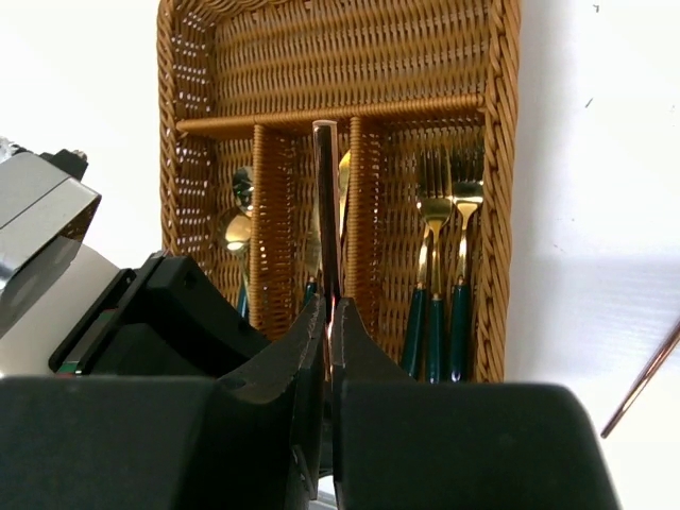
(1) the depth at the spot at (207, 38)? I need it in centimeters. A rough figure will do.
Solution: I'd say 39 centimeters.
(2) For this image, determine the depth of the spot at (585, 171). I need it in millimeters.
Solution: The depth is 280 millimeters.
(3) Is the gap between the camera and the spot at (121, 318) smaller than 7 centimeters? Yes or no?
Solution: No
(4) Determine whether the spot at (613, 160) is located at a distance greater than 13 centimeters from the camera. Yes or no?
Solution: Yes
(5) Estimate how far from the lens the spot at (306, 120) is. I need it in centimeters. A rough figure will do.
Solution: Close to 30 centimeters.
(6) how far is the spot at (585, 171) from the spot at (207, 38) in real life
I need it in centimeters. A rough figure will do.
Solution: About 34 centimeters apart.
